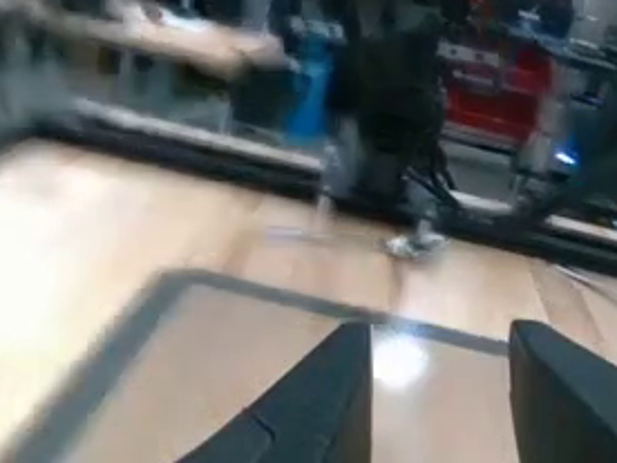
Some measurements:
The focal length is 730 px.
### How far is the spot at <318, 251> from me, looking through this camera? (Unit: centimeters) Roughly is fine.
65 centimeters, roughly.

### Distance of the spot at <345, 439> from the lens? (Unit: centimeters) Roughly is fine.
Roughly 7 centimeters.

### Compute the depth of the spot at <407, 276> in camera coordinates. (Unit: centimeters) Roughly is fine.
Its depth is about 64 centimeters.

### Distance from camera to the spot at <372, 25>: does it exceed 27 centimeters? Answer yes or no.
Yes

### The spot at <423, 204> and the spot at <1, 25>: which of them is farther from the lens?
It's the spot at <1, 25>.

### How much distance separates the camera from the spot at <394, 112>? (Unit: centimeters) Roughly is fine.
Somewhere near 72 centimeters.

